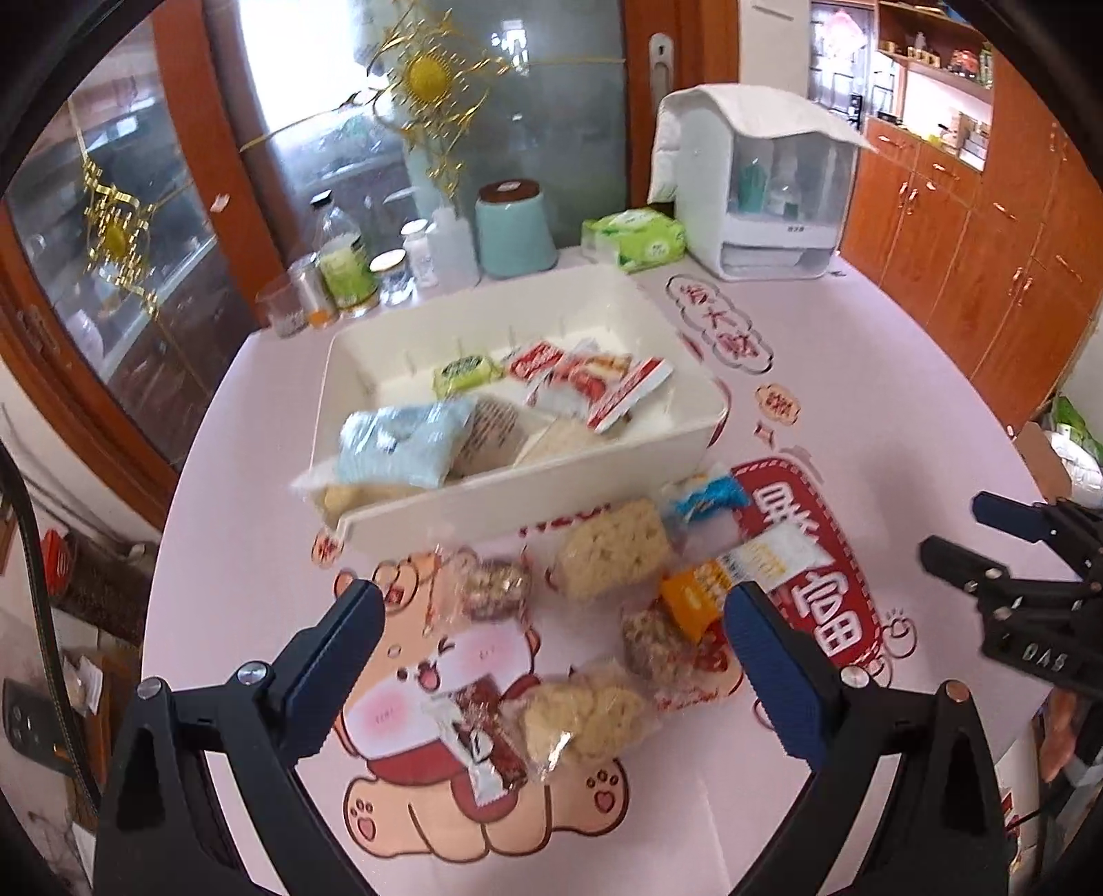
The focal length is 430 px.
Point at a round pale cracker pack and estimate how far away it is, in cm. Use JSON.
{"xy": [587, 710], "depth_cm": 22.6}
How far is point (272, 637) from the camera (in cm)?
29.4
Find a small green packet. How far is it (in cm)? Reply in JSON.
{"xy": [466, 373], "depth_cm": 43.5}
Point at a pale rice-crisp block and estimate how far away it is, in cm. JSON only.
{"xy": [614, 552], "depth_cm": 29.3}
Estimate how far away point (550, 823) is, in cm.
20.7
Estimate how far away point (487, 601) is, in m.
0.28
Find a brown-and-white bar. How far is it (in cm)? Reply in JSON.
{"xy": [483, 745], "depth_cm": 23.0}
